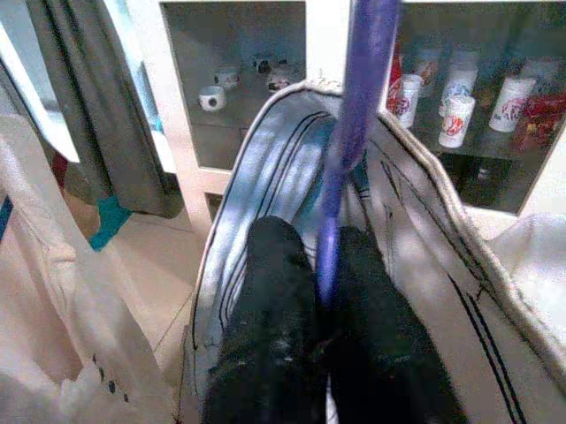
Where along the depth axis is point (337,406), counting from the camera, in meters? about 0.061 m
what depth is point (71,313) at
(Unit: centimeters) about 24.5 cm
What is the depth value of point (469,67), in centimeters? about 60.9 cm
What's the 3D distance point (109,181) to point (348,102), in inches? about 50.0 in
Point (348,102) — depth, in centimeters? about 6.4 cm
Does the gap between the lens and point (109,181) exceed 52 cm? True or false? true
